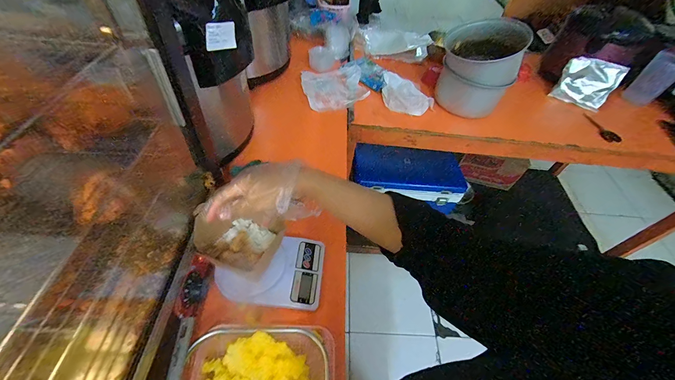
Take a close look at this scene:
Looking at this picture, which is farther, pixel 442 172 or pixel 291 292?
pixel 442 172

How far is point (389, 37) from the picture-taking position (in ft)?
4.112

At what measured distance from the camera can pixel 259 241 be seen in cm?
53.7

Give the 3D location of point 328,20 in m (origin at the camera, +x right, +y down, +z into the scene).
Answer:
(-0.038, -0.685, 1.151)

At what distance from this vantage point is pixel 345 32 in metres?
1.148

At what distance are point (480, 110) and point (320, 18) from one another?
0.748 metres

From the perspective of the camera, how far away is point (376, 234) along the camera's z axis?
1.302 feet

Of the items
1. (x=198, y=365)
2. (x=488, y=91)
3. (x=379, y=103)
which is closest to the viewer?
(x=198, y=365)

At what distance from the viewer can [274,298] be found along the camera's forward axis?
20.02 inches

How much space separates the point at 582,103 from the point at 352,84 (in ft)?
2.879

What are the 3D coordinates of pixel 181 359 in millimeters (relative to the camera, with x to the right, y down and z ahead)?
(-223, 242, 407)

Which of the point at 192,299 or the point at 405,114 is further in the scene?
the point at 405,114

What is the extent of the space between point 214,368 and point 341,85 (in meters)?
0.864

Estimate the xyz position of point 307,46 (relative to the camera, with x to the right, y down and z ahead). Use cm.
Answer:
(-11.1, -53.7, 106.8)

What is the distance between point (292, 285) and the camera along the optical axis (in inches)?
20.82

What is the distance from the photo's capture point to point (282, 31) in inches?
38.43

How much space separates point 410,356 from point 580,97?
1.171 meters

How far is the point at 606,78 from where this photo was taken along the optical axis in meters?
1.002

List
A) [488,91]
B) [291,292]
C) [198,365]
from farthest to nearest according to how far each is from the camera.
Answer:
[488,91] > [291,292] > [198,365]

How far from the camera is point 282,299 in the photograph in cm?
51.0

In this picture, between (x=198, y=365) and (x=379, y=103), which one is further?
(x=379, y=103)

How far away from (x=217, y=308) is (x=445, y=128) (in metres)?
0.879

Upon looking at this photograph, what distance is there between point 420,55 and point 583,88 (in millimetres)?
611
